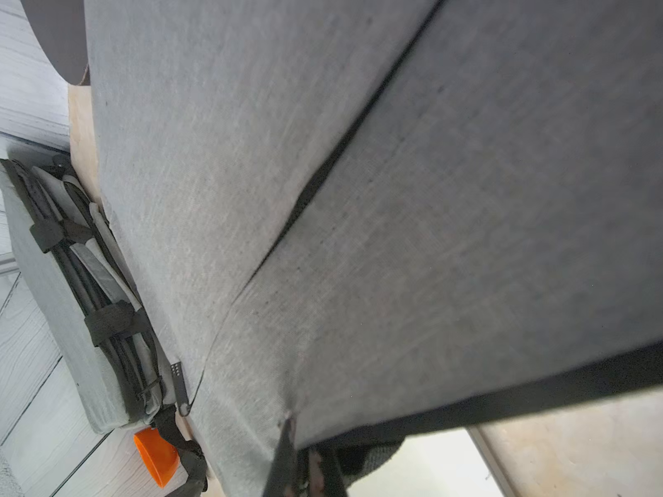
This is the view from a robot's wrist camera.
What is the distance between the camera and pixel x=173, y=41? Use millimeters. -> Roughly 98 millimeters
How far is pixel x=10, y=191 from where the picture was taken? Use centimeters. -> Roughly 32.0 centimeters
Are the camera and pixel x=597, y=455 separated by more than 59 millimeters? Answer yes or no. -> Yes
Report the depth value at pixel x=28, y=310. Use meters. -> Roughly 0.477 meters
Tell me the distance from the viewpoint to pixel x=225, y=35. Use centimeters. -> Roughly 8.5 centimeters
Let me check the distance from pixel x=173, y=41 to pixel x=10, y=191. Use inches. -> Roughly 16.3 inches
